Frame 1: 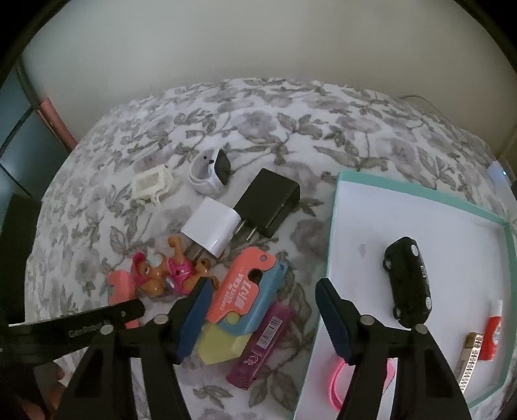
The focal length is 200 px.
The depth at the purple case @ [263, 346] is 13 centimetres.
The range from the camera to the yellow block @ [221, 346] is 13 centimetres.
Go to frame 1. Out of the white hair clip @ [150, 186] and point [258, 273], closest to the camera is point [258, 273].
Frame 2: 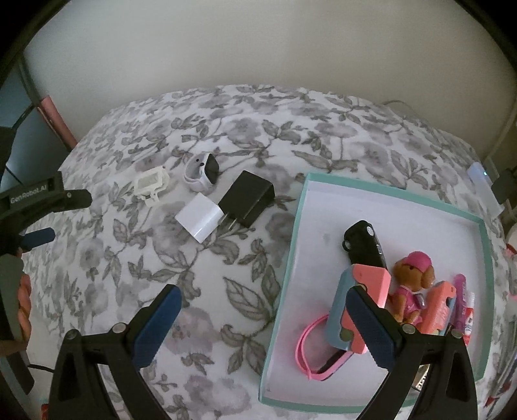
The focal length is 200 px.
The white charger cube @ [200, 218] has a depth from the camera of 20 centimetres.
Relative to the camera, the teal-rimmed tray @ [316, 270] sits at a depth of 19 centimetres.
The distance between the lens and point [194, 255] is 21 centimetres.
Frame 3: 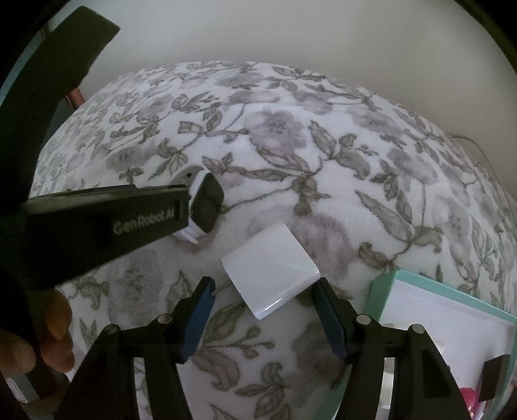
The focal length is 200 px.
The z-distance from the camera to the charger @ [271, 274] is 10 centimetres.
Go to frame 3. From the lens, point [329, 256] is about 13 centimetres away.
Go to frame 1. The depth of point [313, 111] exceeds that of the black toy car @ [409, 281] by 14 centimetres.
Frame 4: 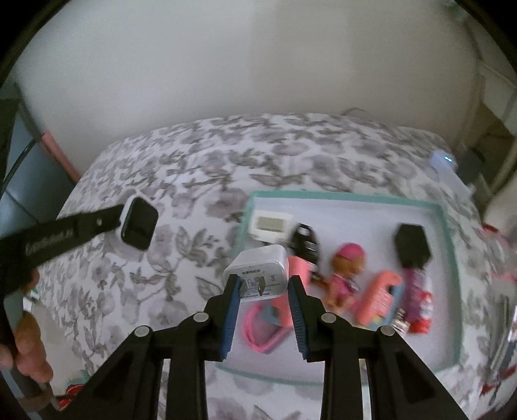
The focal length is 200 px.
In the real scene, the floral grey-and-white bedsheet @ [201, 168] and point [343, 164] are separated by 27 centimetres, point to point.
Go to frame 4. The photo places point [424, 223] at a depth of 23 centimetres.
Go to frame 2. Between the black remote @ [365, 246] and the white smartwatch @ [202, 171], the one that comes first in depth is the black remote.
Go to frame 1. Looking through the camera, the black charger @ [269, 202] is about 17 centimetres away.
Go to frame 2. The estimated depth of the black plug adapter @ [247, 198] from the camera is 21 centimetres.
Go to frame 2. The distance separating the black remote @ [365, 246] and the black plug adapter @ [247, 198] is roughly 13 centimetres.
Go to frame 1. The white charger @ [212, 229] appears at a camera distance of 17 centimetres.
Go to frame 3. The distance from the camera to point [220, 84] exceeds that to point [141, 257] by 11 centimetres.
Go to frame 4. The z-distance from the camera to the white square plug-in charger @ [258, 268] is 12 centimetres.
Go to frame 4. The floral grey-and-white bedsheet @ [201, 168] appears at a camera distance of 38 centimetres.
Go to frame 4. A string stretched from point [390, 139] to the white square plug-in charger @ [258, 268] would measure 41 centimetres.
